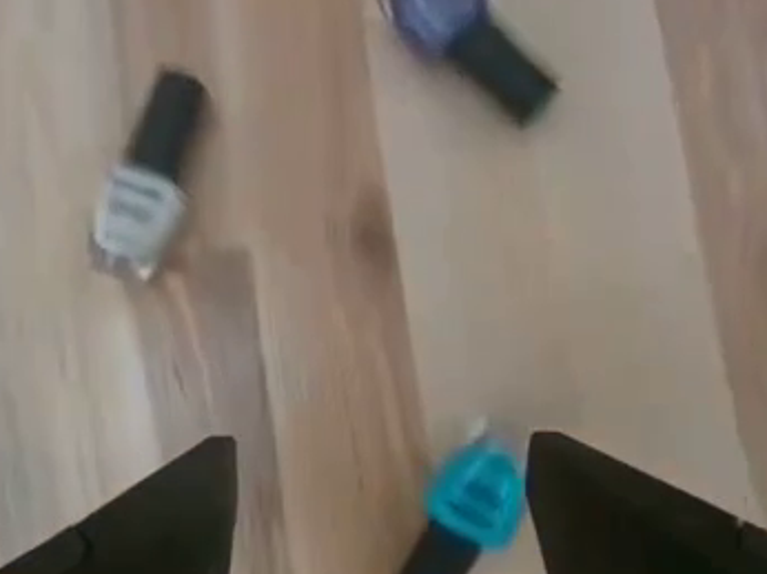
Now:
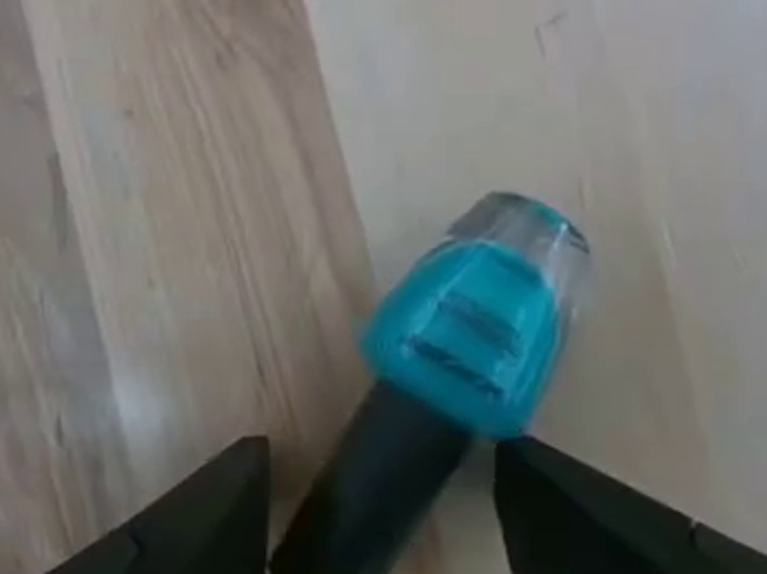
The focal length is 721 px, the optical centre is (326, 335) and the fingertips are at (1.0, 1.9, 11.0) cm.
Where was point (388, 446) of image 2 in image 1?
[437, 556]
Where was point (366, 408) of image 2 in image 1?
[425, 534]
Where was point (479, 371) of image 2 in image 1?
[483, 517]
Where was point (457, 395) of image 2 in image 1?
[471, 533]
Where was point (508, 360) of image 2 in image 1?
[498, 511]
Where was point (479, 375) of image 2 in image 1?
[483, 519]
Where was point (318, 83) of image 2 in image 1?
[407, 342]
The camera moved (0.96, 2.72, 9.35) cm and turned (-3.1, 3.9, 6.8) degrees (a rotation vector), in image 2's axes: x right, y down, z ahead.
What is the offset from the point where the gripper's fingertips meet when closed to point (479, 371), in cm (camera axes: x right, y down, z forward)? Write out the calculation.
Same point in image 1: (483, 517)
Lens distortion: small
Without the rotation = (483, 517) rotated by (3.1, -3.9, -6.8) degrees = (448, 458)
Disparity in y = 458 − 371 = 87 px
Pixels from centre = 458 − 335 = 123 px
Depth = (focal length × move down − pixels from centre × move ahead) / disparity = (721 × 2.72 − 123 × 9.35) / 87 = (1961.12 − 1150.05) / 87 = 811.07 / 87 = 9.3 cm
Right of the camera = (x − centre x) × depth / focal length = (479 − 326) × 9.3 / 721 = 2.0 cm
Down from the camera = (y − centre y) × depth / focal length = (371 − 335) × 9.3 / 721 = 0.5 cm
Offset = (right, down, depth) − fingertips = (2.0, 0.5, 9.3) − (1.0, 1.9, 11.0) = (1.0, -1.4, -1.7) cm
Would the fingertips close on that exact spot? no
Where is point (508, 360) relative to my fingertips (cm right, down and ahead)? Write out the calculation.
Same point in image 1: (498, 511)
Lens distortion: small
Without the rotation = (498, 511) rotated by (3.1, -3.9, -6.8) degrees = (462, 450)
Disparity in y = 450 − 360 = 90 px
Pixels from centre = 450 − 335 = 115 px
Depth = (focal length × move down − pixels from centre × move ahead) / disparity = (721 × 2.72 − 115 × 9.35) / 90 = (1961.12 − 1075.25) / 90 = 885.87 / 90 = 9.8 cm
Right of the camera = (x − centre x) × depth / focal length = (508 − 326) × 9.8 / 721 = 2.5 cm
Down from the camera = (y − centre y) × depth / focal length = (360 − 335) × 9.8 / 721 = 0.3 cm
Offset = (right, down, depth) − fingertips = (2.5, 0.3, 9.8) − (1.0, 1.9, 11.0) = (1.5, -1.6, -1.2) cm
Would the fingertips close on that exact spot? no
